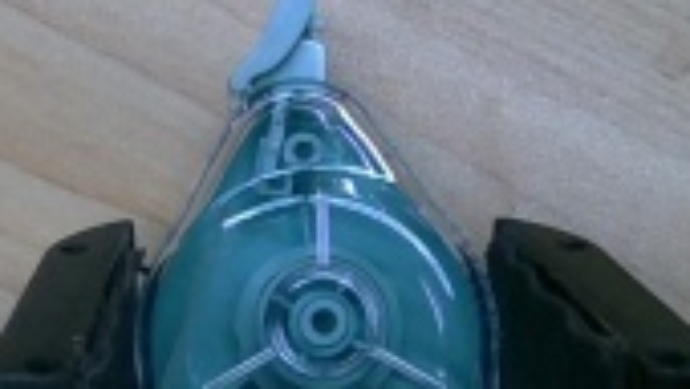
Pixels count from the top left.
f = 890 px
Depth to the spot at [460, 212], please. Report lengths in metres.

0.12 metres

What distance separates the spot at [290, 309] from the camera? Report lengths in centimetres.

8 centimetres

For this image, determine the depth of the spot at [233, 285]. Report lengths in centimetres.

8 centimetres

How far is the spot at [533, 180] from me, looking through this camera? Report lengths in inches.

5 inches

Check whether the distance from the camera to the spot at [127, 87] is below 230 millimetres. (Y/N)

Y

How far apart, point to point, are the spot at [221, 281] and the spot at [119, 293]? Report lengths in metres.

0.01 metres

